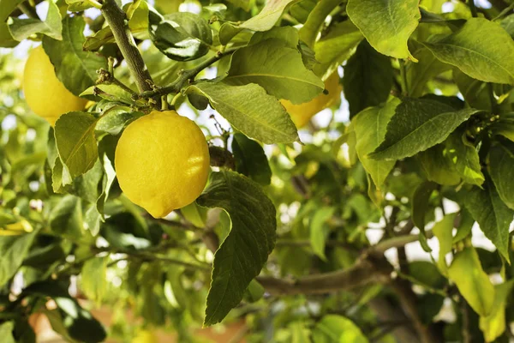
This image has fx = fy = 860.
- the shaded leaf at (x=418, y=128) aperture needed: 41mm
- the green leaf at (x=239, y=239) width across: 63mm
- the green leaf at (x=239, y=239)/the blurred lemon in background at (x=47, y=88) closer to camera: The green leaf
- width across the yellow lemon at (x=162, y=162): 68mm
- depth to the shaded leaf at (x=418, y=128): 652mm
